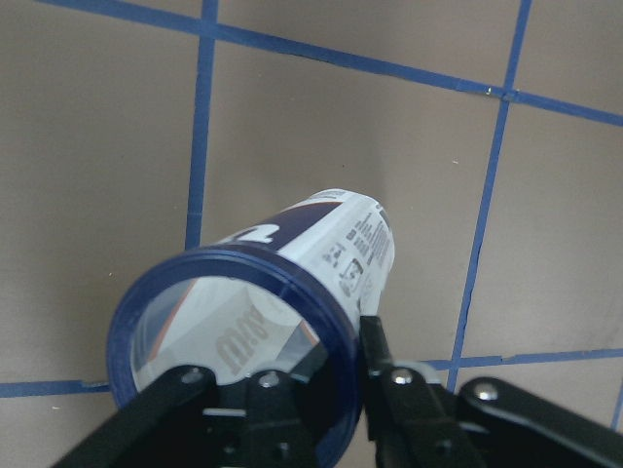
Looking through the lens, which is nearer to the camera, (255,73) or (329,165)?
(255,73)

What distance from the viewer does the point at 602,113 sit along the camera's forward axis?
1.370ft

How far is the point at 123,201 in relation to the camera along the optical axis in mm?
288

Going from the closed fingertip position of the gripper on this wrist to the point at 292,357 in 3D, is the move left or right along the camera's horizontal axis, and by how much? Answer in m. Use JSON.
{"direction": "left", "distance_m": 0.023}

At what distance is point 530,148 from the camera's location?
0.396m

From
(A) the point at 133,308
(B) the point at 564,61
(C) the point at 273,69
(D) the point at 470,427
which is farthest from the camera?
(B) the point at 564,61

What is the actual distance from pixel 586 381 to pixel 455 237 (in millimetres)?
253

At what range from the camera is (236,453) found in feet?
0.334

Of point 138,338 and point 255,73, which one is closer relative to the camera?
point 138,338

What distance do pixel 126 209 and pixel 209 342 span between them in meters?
0.149

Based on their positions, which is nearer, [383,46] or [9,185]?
[9,185]

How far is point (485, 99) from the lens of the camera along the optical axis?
14.52 inches

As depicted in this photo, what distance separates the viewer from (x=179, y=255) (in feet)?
0.456

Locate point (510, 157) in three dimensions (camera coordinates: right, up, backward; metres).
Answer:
(0.163, 0.064, -0.390)

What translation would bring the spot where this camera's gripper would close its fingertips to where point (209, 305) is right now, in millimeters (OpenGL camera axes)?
(-56, 9, -24)

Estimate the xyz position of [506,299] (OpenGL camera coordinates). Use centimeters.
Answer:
(17.3, -6.2, -42.1)

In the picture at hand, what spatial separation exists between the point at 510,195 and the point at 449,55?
0.133 m

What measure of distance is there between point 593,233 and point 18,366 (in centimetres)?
49.3

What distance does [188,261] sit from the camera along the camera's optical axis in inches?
5.40

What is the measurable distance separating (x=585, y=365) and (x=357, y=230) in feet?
1.334

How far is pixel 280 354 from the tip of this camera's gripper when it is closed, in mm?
52

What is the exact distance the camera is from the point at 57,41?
0.258 m

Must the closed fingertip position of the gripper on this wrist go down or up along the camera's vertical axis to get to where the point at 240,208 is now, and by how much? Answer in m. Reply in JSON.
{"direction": "up", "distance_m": 0.055}

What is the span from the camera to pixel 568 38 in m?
0.386

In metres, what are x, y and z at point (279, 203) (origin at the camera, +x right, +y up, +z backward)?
(-0.028, 0.021, -0.324)

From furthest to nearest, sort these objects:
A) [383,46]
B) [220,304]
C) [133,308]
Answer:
[383,46]
[220,304]
[133,308]

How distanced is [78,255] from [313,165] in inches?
6.53
